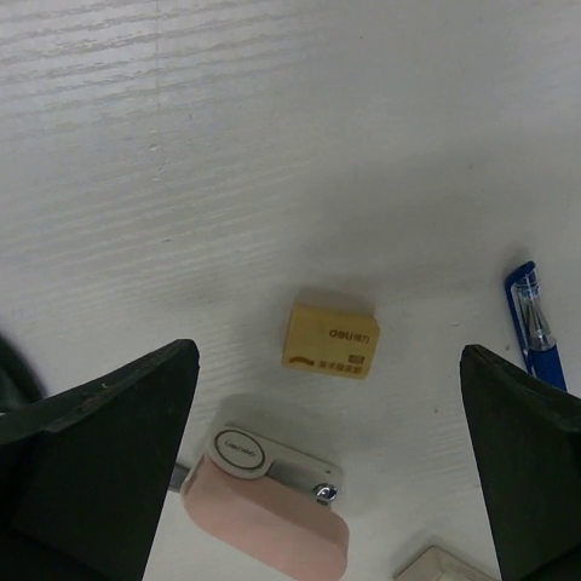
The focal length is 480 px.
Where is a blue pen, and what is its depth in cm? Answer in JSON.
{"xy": [522, 285], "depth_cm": 17.6}
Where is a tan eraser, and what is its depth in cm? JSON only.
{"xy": [331, 341], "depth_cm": 17.0}
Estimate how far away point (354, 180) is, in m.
0.163
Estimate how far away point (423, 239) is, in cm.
17.2
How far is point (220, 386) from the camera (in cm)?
18.3
